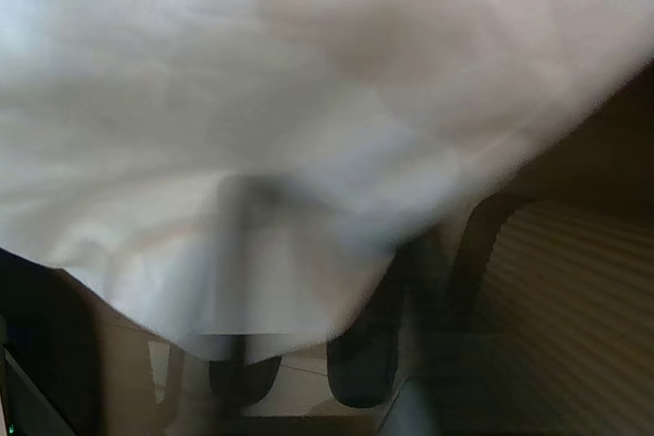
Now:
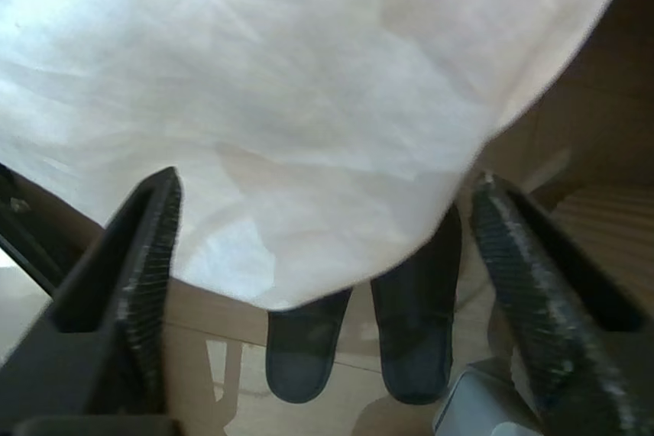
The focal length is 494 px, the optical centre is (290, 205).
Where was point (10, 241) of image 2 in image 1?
out of view
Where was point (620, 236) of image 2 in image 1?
[566, 259]
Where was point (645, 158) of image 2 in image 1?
[589, 173]
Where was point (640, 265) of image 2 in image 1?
[584, 291]
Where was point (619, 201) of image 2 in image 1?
[566, 222]
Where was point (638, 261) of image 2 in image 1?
[582, 287]
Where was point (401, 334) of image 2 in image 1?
[348, 339]
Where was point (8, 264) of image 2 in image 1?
out of view
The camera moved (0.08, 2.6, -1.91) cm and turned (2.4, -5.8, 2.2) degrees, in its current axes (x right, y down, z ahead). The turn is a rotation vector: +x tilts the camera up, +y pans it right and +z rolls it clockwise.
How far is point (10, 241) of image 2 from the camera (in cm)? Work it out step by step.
Match in image 1: out of view, so can't triangulate
Depth ≈ 40.0 cm
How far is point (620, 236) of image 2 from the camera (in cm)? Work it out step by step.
Match in image 1: (566, 259)
Lens distortion: small
Without the rotation = (566, 259) rotated by (-2.4, 5.8, -2.2) degrees = (640, 272)
Shift in y = 272 - 236 = 36 px
Pixels from centre = 272 - 205 = 67 px
Depth = (focal length · move down - pixels from centre · move ahead) / shift = (494 · 2.6 - 67 · (-1.91)) / 36 = (1284.4 - (-127.97)) / 36 = 1412.37 / 36 = 39.2 cm
